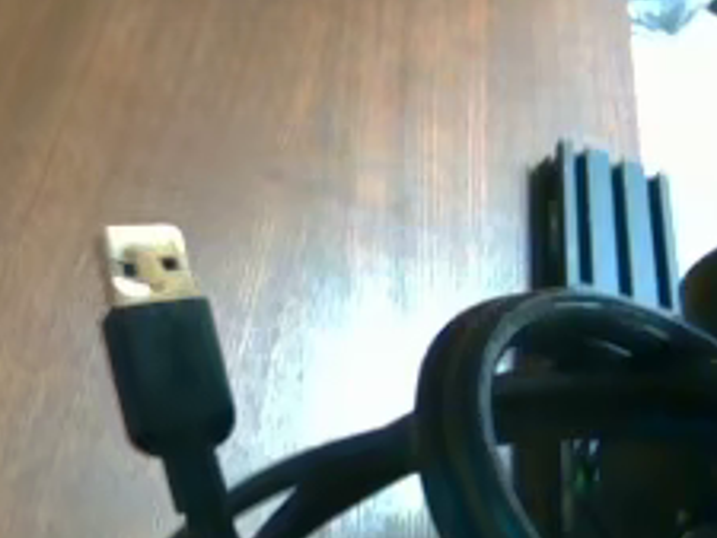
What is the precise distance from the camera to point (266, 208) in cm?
50.4

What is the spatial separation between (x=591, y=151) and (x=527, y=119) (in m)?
0.045

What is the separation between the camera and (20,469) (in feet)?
1.255

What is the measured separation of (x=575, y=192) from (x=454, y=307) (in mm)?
97

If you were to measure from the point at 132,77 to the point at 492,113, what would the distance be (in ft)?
0.666

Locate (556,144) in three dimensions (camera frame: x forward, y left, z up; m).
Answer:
(0.610, -0.102, 0.068)

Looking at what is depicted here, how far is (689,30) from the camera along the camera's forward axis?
2.421m

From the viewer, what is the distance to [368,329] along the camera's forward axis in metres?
0.486

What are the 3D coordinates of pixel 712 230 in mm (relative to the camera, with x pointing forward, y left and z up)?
(2069, -612, 67)

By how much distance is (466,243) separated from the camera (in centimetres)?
54.2

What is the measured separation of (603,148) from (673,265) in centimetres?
9.7

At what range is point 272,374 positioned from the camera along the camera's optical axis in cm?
45.3

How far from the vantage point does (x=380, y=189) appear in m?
0.539

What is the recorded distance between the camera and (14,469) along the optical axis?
381mm

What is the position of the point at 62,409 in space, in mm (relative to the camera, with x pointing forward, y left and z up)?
(403, 119, -57)

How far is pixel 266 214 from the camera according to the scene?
0.501 metres
